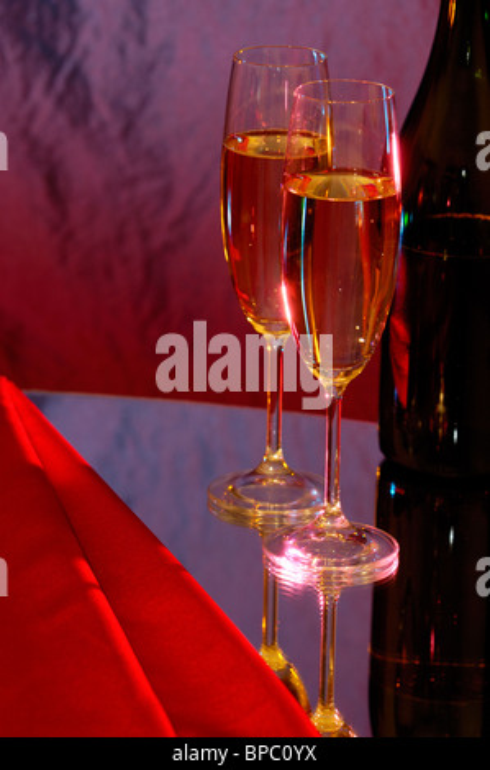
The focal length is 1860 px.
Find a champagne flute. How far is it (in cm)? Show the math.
Location: (338, 321)
Endpoints: (328, 734), (343, 81)
Span in the image = √((343 − 328)² + (734 − 81)²) = 653 px
Real span ≈ 24.4 cm
Distance from the camera = focal length × real span ÷ span in the image = 1860 × 24.4 ÷ 653 = 69.5 cm
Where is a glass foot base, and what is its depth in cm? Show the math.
Location: (330, 556)
Endpoints: (264, 556), (397, 554)
Span in the image = √((397 − 264)² + (556 − 554)²) = 133 px
Real span ≈ 5.2 cm
Distance from the camera = focal length × real span ÷ span in the image = 1860 × 5.2 ÷ 133 = 72.7 cm
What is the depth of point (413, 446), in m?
0.81
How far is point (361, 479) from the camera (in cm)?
81.7
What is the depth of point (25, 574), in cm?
65.4
